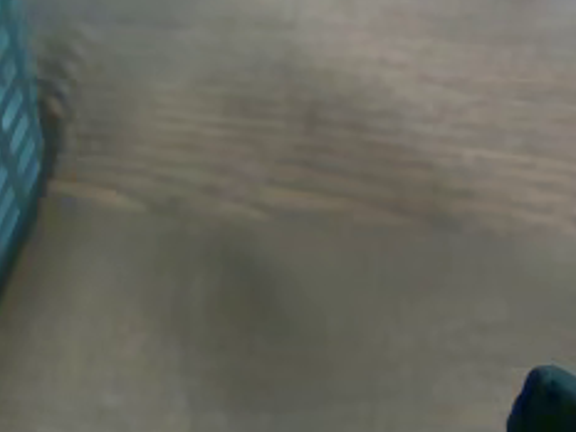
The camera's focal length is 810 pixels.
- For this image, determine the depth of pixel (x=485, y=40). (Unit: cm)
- 54.5 centimeters
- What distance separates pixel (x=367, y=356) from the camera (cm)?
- 45.2 centimeters
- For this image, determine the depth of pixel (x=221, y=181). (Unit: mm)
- 494 millimeters
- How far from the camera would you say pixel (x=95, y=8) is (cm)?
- 55.2 centimeters
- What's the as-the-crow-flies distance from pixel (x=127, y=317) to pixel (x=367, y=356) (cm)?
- 13.1 centimeters
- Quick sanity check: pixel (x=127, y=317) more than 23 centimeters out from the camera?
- yes
